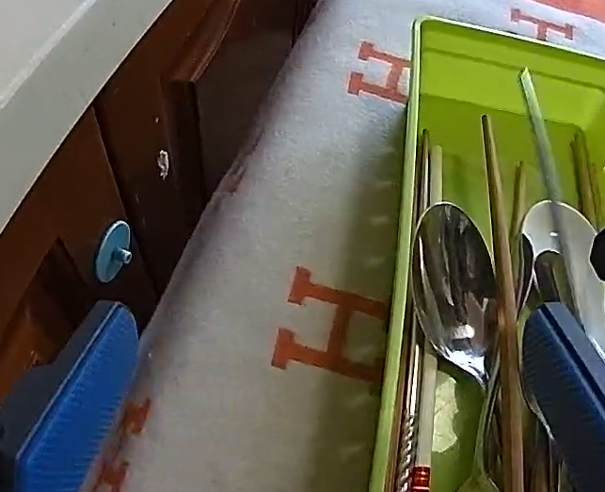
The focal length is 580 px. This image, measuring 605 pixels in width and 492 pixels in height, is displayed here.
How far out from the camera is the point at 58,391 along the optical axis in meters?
0.087

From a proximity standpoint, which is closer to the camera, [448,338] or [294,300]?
[448,338]

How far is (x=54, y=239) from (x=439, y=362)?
0.176 meters

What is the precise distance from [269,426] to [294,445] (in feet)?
0.037

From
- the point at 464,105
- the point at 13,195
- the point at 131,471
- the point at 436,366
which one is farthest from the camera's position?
the point at 464,105

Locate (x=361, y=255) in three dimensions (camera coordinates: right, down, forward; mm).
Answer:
(25, 4, 247)

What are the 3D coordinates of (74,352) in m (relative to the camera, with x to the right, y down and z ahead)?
(-0.041, 0.020, 0.098)

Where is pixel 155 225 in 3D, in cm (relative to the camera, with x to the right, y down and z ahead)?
(-9.4, -1.2, 36.5)

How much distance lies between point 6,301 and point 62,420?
164 mm

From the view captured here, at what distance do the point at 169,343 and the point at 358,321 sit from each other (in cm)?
7.6

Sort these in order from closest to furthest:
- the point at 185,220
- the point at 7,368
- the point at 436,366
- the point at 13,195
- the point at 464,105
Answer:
the point at 13,195, the point at 436,366, the point at 7,368, the point at 464,105, the point at 185,220

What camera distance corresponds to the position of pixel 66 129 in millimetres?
191

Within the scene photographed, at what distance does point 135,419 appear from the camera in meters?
0.210

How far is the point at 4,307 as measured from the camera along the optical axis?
0.732 feet

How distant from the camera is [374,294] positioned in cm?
23.8

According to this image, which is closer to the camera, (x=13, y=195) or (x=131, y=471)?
(x=13, y=195)

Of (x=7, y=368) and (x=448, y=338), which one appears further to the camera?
(x=7, y=368)

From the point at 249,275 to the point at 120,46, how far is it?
10.6 centimetres

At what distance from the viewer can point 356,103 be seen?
0.291m

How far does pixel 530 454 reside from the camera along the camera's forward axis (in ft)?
0.635

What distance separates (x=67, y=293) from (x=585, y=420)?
26.1cm

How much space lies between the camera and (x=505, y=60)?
271 mm

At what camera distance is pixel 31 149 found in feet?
0.570
